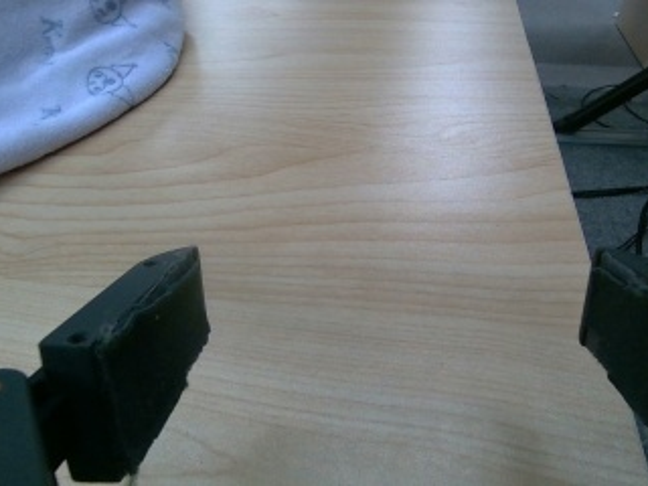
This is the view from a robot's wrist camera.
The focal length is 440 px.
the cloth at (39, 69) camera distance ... 9 inches
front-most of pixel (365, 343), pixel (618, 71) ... pixel (365, 343)
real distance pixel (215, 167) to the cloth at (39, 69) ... 4 inches
